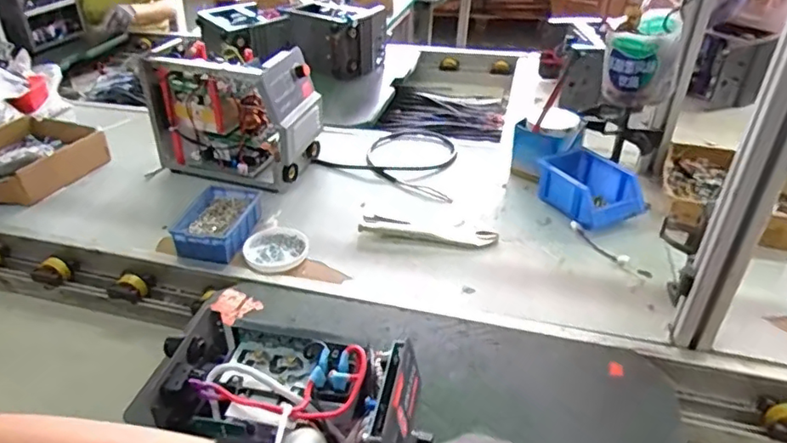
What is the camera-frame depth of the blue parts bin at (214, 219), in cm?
93.3
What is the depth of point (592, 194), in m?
0.918
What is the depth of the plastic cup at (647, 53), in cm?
53.0
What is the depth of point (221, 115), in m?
1.004
